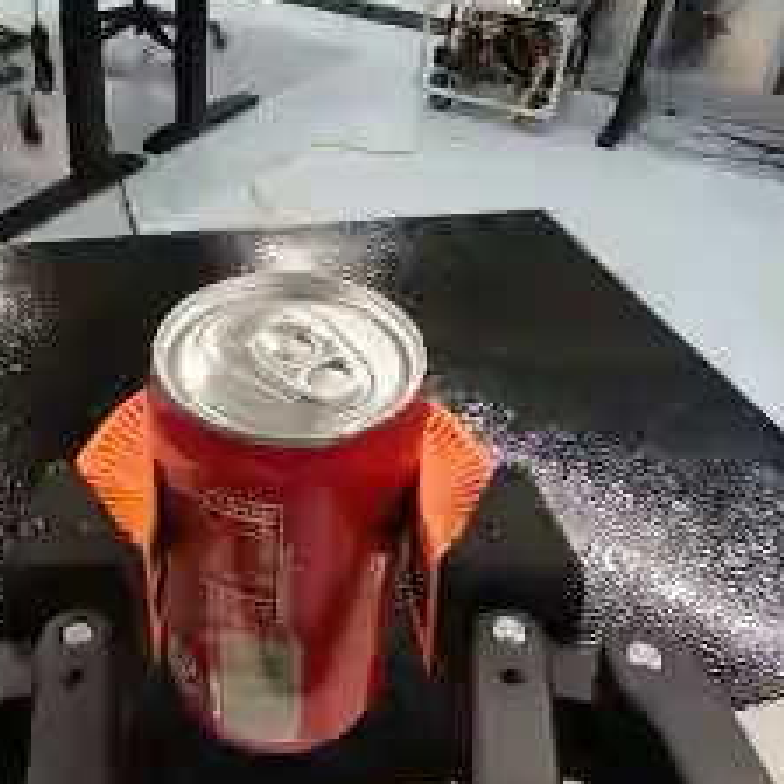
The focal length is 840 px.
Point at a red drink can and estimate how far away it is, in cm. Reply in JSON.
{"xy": [292, 376], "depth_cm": 16.2}
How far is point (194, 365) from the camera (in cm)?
16.3
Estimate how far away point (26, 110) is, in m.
2.660
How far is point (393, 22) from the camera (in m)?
4.001
